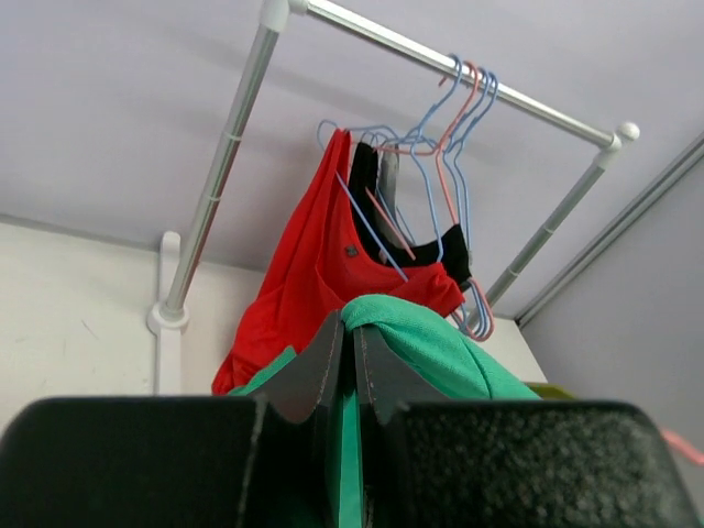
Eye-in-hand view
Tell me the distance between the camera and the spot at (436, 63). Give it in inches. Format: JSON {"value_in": 17.7}
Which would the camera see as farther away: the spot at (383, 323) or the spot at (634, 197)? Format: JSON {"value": "spot at (634, 197)"}
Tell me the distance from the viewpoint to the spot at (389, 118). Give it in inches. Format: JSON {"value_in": 27.6}
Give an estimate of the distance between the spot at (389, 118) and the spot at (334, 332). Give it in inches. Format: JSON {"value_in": 25.3}
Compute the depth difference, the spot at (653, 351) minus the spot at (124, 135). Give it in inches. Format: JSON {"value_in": 8.8}
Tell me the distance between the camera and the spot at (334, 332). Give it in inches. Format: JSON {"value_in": 4.7}
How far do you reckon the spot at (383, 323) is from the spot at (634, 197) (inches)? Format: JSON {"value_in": 40.2}
